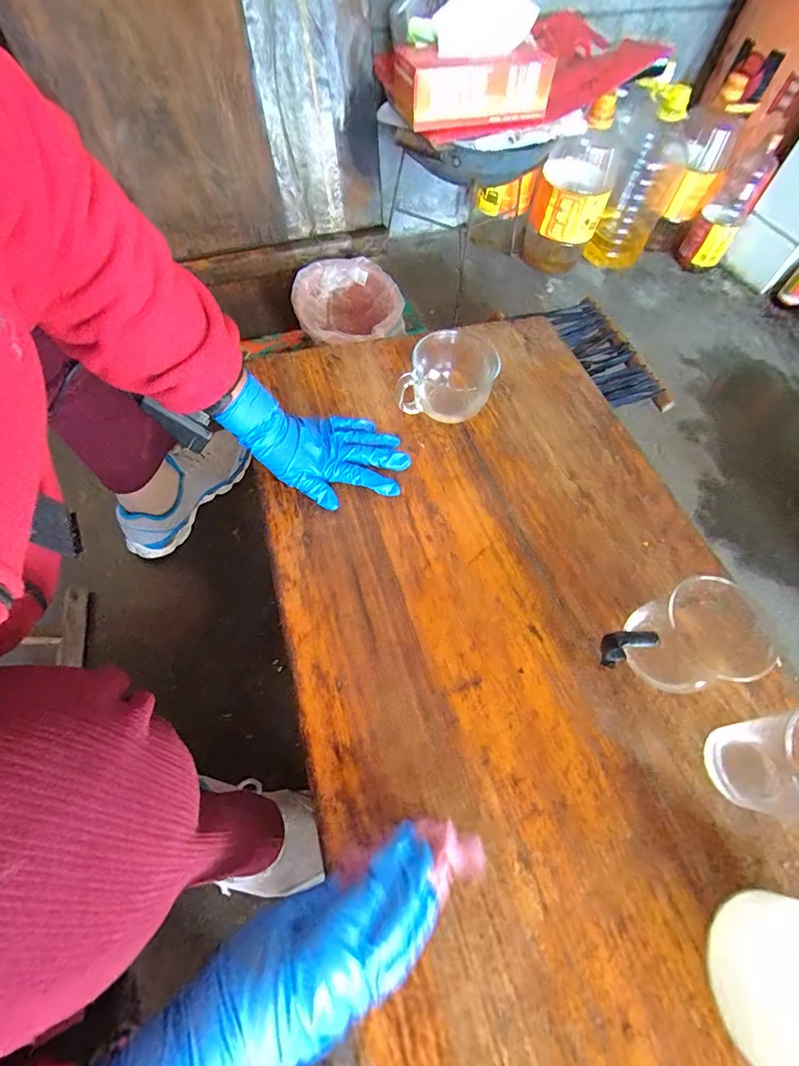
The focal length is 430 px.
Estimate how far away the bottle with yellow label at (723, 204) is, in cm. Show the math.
Endpoints: (777, 133), (688, 271)
Actual span ≈ 39.0 cm
Span in the image = √((777 − 688)² + (271 − 133)²) = 164 px
Depth = focal length × actual span / span in the image = 430 × 39.0 / 164 = 102.3 cm
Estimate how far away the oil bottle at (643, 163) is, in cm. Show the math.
Endpoints: (673, 82), (613, 269)
Actual span ≈ 46.0 cm
Span in the image = √((673 − 613)² + (269 − 82)²) = 196 px
Depth = focal length × actual span / span in the image = 430 × 46.0 / 196 = 100.9 cm
